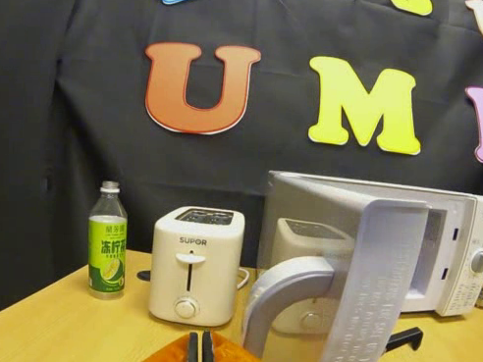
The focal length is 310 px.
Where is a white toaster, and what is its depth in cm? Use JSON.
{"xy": [197, 233], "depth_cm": 38.3}
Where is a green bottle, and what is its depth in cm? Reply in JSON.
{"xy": [106, 260], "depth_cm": 45.2}
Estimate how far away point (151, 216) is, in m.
0.806
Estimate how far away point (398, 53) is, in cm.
71.2
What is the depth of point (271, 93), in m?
0.759
